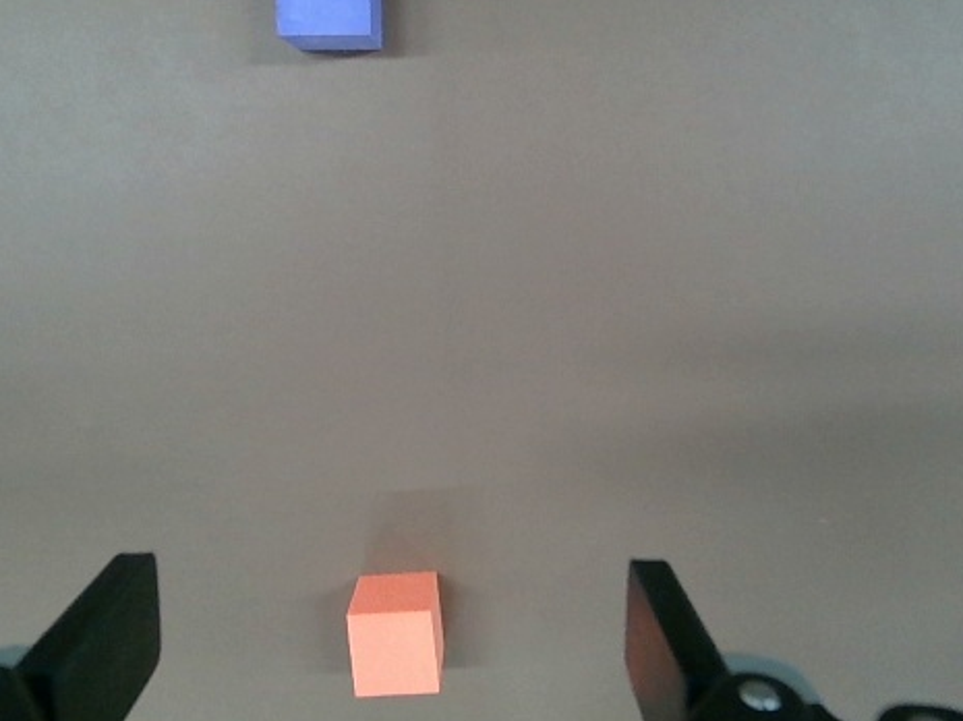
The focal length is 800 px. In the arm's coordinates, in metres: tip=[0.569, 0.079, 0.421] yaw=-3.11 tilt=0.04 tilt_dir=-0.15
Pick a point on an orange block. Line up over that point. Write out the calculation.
Orange block: pixel (394, 616)
Going straight down, the gripper lands at: (457, 302)
Gap right in the picture ≈ -0.046 m
Gap up in the picture ≈ -0.217 m
Picture right, in the arm's axes = (cos(yaw), sin(yaw)) = (cos(-3.11), sin(-3.11)) = (-1.000, -0.032)
Picture up, in the arm's axes = (-sin(yaw), cos(yaw)) = (0.032, -1.000)
Move = gap right × picture right + gap up × picture up = -0.046 × (-1.000, -0.032) + (-0.217) × (0.032, -1.000) = (0.039, 0.218) m
Target = tip + move = (0.569, 0.079) + (0.039, 0.218) = (0.608, 0.297) m
Distance to move = √(0.039² + 0.218²) = 0.221 m
Lined up before the move (within 0.02 m)? 0.221 ≥ 0.02, so no
